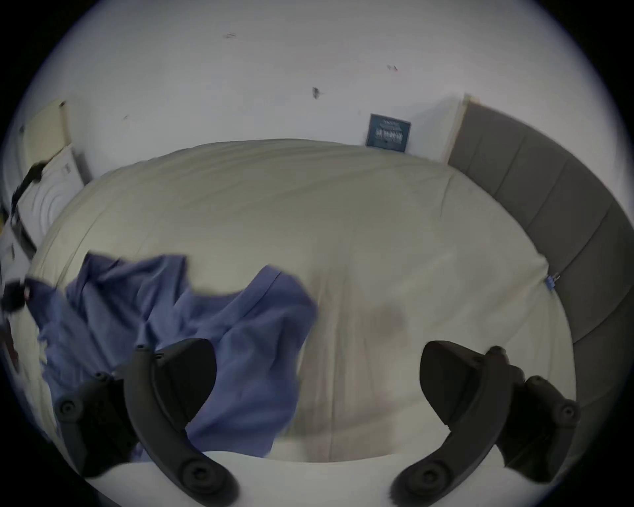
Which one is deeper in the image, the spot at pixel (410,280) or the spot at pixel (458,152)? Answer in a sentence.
Comparing how far the spot at pixel (458,152) and the spot at pixel (410,280) are from the camera, the farther is the spot at pixel (458,152).
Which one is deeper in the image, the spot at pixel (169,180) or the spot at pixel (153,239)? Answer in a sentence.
Comparing how far the spot at pixel (153,239) and the spot at pixel (169,180) are from the camera, the farther is the spot at pixel (169,180).
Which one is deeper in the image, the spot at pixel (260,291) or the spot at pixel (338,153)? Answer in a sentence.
Comparing how far the spot at pixel (338,153) and the spot at pixel (260,291) are from the camera, the farther is the spot at pixel (338,153).
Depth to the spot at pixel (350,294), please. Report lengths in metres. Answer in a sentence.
In this image, the depth of the spot at pixel (350,294) is roughly 0.194 metres.
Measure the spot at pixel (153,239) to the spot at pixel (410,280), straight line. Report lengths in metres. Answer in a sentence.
The spot at pixel (153,239) and the spot at pixel (410,280) sit about 0.386 metres from each other.
